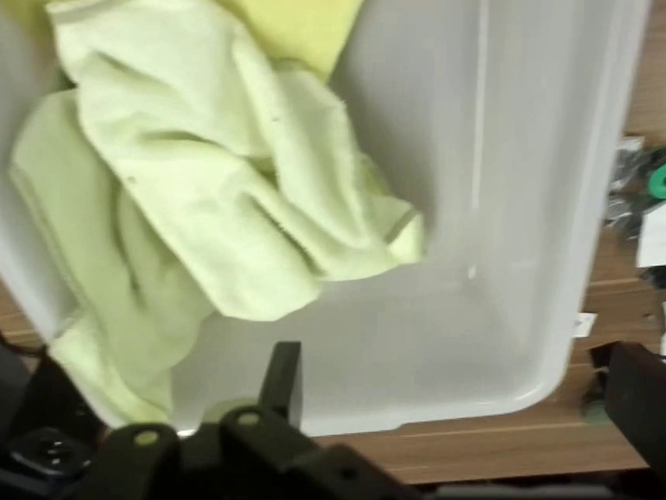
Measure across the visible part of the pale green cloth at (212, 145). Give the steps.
True size ≈ 14.6 cm
Opposite edges: (50, 248), (318, 79)
Size in the image = √((318 − 50)² + (248 − 79)²) = 317 px
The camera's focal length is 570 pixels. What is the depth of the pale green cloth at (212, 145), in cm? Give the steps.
Depth = focal length × true size / size in the image = 570 × 14.6 / 317 = 26.3 cm
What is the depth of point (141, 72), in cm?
24.3
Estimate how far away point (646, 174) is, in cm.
63.4
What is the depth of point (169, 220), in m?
0.29
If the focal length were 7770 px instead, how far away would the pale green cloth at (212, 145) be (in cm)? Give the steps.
Depth = focal length × true size / size in the image = 7770 × 14.6 / 317 = 357.9 cm
